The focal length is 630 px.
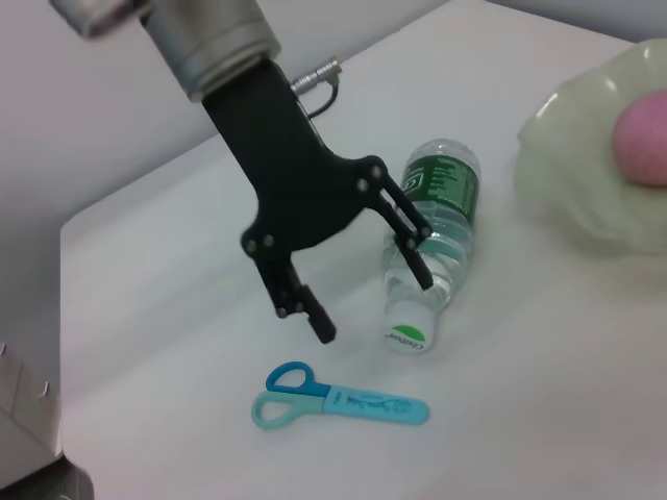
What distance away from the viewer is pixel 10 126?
2.378 feet

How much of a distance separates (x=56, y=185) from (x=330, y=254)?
0.43m

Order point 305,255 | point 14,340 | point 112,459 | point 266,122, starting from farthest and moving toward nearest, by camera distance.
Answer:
point 14,340
point 305,255
point 112,459
point 266,122

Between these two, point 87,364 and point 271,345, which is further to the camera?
point 87,364

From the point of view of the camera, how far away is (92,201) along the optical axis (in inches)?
31.68

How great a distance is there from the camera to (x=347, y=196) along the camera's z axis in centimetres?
32.3

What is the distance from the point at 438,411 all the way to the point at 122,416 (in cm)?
24.6

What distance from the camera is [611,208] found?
431mm

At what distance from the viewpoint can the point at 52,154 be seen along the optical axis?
75.8 cm

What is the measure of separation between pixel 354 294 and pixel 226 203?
241 mm

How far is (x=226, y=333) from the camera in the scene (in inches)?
19.65

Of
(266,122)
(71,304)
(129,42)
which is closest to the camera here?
(266,122)

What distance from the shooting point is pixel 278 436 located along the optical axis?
15.82 inches

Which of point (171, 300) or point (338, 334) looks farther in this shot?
point (171, 300)

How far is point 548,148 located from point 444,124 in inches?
6.59

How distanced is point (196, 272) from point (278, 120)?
0.997 feet

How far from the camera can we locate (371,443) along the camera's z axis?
37.1cm

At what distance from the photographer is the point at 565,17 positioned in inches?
27.03

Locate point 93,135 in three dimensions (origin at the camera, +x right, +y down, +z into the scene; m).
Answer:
(-0.299, -0.140, 0.769)

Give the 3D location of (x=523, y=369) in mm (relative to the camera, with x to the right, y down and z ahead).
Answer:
(106, 68, 368)

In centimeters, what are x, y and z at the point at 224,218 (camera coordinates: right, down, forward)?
(-11.7, -3.4, 63.8)

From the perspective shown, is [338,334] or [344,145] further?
[344,145]

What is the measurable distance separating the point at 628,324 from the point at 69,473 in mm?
1674
